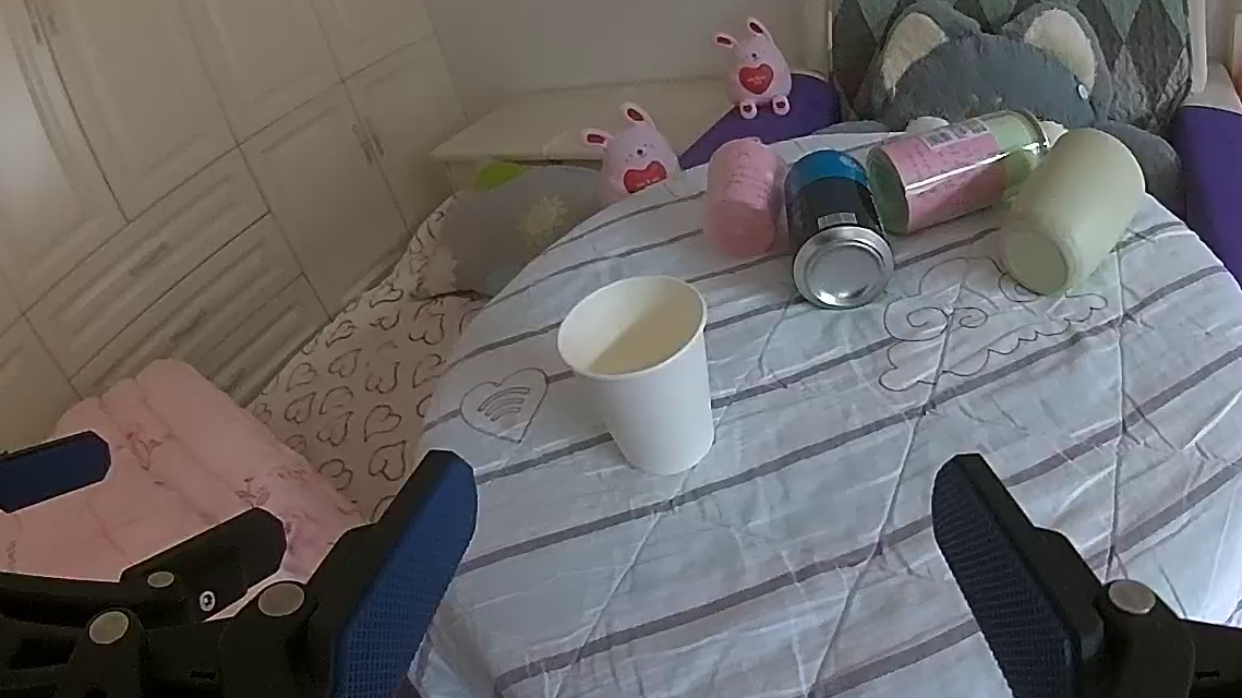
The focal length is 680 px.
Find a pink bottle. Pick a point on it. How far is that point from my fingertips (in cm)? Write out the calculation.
Where the fingertips would meet: at (706, 472), depth ~ 12.9 cm
Pink bottle: at (746, 175), depth ~ 49.3 cm
Forward = object depth - fingertip depth = 49.3 - 12.9 = 36.4 cm
Right of the fingertips ~ 3.2 cm
Down from the fingertips ~ -11.9 cm
Total distance = sqrt(forward**2 + right**2 + down**2) = sqrt(36.4**2 + 3.2**2 + (-11.9)**2) = 38.4 cm
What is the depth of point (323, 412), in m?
1.20
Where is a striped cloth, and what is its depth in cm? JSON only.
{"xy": [746, 647], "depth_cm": 25.7}
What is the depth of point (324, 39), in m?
1.72
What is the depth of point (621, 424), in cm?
32.6
